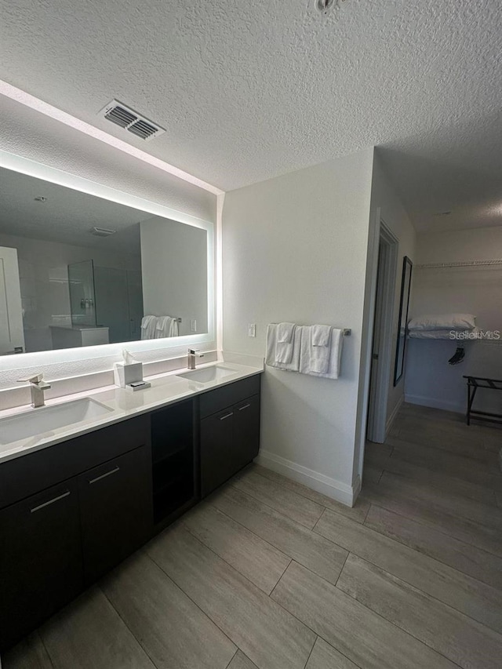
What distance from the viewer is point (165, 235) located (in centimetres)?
219

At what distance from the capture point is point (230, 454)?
2090 millimetres

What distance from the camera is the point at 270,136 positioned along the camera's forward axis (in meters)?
1.61

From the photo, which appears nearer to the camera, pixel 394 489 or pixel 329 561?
pixel 329 561

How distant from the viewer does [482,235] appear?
3.43 metres

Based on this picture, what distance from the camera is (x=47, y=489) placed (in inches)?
43.7

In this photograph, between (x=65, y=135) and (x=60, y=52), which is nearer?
(x=60, y=52)

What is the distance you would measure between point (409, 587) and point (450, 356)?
10.4ft

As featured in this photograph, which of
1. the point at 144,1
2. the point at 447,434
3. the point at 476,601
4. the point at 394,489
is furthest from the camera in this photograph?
the point at 447,434

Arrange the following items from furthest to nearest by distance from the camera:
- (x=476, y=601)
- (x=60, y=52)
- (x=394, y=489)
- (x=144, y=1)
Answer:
(x=394, y=489), (x=476, y=601), (x=60, y=52), (x=144, y=1)

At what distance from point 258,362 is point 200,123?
1.71m

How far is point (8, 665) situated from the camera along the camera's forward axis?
1.07m

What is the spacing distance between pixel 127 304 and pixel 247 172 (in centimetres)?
135

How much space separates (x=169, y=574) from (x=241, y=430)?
3.17 feet

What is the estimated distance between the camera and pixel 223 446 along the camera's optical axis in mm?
2016

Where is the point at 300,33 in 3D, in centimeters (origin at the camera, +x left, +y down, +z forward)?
(-18, -110, 98)

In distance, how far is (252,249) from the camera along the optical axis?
2318 millimetres

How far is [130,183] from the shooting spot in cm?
189

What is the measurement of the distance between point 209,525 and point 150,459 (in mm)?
666

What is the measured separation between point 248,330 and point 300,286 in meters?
0.63

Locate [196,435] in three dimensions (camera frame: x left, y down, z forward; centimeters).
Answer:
(36, 68, 180)

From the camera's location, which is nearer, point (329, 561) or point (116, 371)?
point (329, 561)

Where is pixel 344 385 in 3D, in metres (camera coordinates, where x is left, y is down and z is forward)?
(-0.67, 0.36, 1.92)
